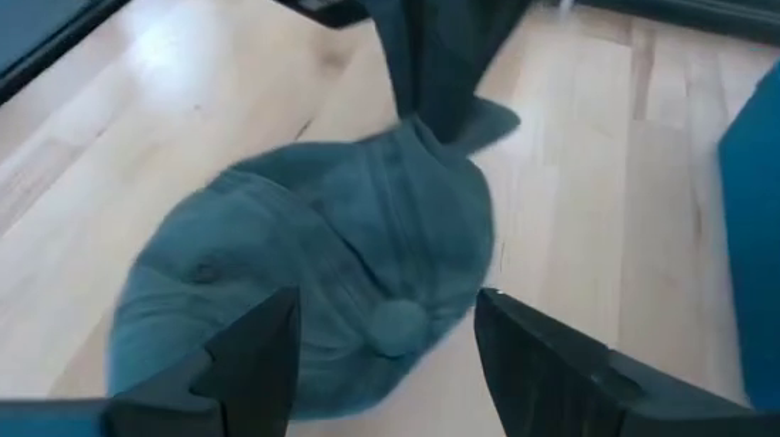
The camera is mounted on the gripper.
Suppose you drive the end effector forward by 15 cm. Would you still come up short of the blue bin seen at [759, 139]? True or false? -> True
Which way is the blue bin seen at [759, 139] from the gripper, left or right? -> Right
